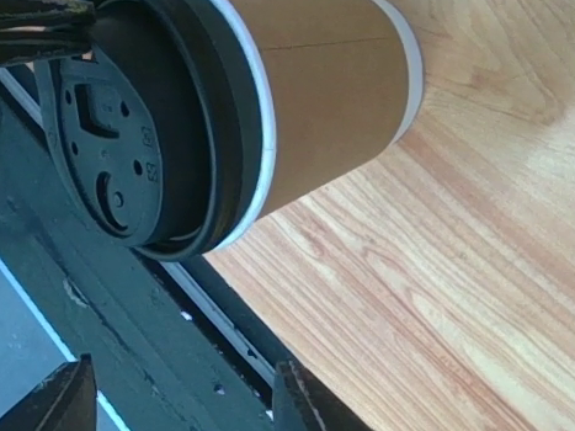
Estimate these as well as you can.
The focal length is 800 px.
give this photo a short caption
lidded paper cup on its side
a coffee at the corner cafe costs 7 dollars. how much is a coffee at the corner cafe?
a coffee there costs 7 dollars.
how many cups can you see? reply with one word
one
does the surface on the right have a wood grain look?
yes, it does
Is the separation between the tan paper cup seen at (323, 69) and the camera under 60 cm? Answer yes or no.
Yes
